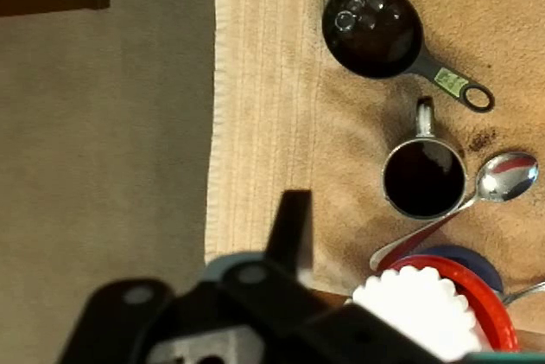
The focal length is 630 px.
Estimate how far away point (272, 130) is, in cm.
63.1
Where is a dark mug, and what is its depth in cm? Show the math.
Position in the image: (422, 169)
Endpoints: (382, 182), (451, 146)
Size in the image = √((451 − 382)² + (182 − 146)²) = 78 px
Real size ≈ 6.7 cm
Distance = focal length × real size ÷ size in the image = 630 × 6.7 ÷ 78 = 54.1 cm
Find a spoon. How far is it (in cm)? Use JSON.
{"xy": [507, 175], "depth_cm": 58.8}
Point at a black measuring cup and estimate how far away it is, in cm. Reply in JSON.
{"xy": [373, 30], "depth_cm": 58.5}
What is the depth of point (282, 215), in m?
0.140
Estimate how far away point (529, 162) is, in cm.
58.4
